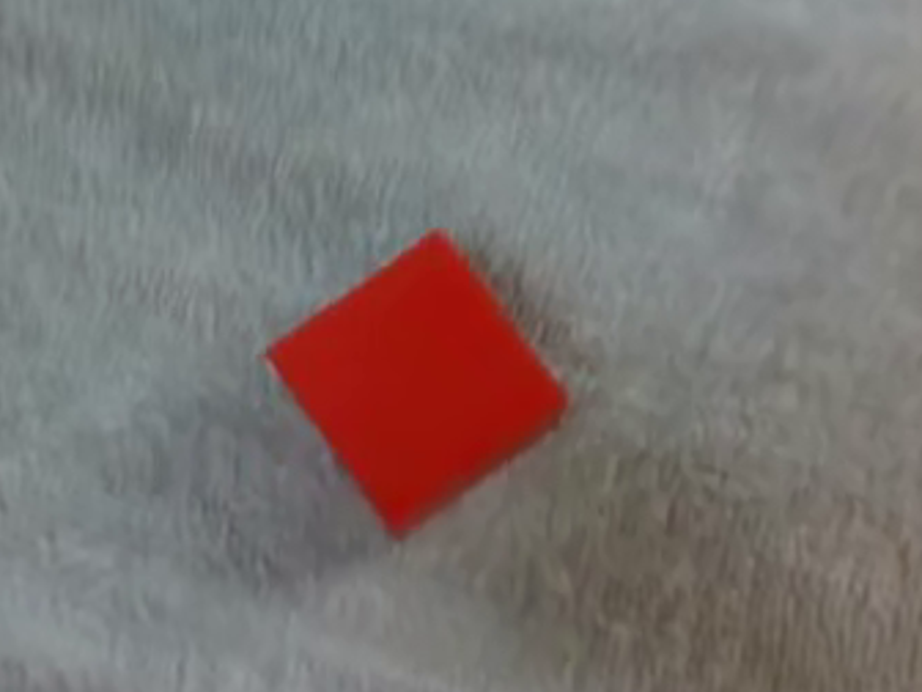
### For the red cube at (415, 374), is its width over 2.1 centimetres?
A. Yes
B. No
A

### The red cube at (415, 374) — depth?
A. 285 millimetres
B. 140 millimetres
A

